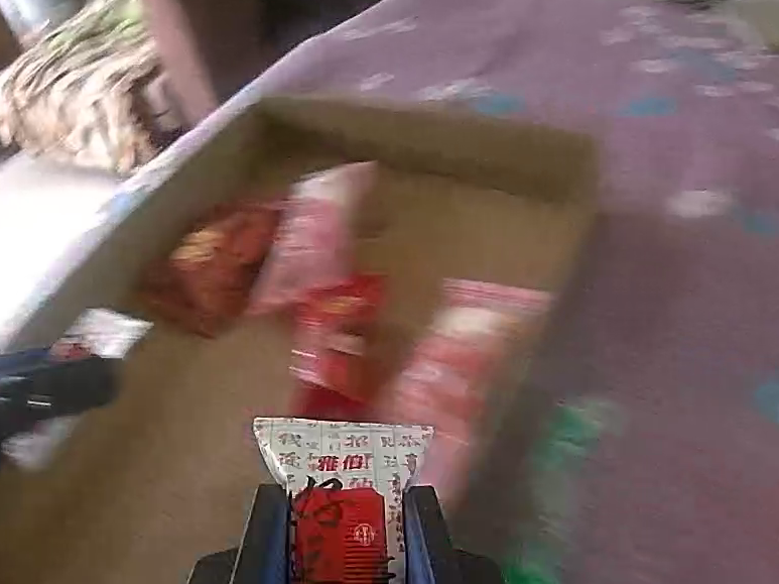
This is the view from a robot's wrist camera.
To get the red snack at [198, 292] out of the picture by the longest sideways route, do I slide it left or right?
A) right
B) left
Answer: A)
If the arm reached for the image centre instead of the red snack, which way would it be off from the red snack, right or left?
A) left
B) right
Answer: B)
